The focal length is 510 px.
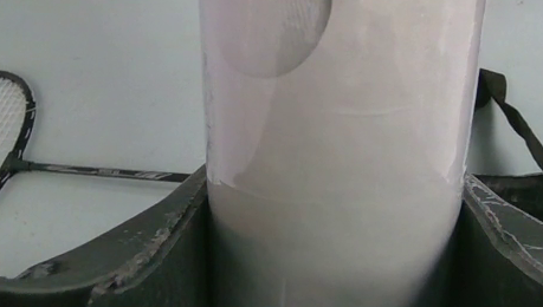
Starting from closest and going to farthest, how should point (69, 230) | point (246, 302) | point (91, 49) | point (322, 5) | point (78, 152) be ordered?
point (322, 5)
point (246, 302)
point (69, 230)
point (78, 152)
point (91, 49)

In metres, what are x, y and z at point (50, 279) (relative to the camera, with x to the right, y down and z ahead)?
(-0.029, 0.016, 0.073)

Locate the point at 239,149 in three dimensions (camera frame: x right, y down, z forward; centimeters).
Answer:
(-0.5, -0.1, 9.2)

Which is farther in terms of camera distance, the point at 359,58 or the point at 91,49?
the point at 91,49

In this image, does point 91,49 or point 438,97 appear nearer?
point 438,97

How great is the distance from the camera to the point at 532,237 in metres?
0.084

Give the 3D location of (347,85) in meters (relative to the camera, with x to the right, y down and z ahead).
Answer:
(0.012, -0.011, 0.079)

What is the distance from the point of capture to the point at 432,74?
0.265 feet

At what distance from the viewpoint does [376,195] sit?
8.7 cm

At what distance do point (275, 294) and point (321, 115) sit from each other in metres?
0.037

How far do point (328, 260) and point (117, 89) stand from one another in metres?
0.398

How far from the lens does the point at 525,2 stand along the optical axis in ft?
1.053

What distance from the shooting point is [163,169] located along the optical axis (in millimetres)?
387

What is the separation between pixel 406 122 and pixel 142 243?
49 mm

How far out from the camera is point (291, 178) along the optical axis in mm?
87

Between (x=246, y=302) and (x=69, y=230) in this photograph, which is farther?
(x=69, y=230)

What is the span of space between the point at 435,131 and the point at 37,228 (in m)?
0.387

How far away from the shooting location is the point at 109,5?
0.531 metres

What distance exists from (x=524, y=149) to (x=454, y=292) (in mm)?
190

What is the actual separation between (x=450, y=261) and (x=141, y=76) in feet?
1.277

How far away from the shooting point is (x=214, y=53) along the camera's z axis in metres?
0.090

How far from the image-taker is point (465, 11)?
0.080 metres

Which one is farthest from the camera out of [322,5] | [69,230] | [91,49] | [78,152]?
[91,49]
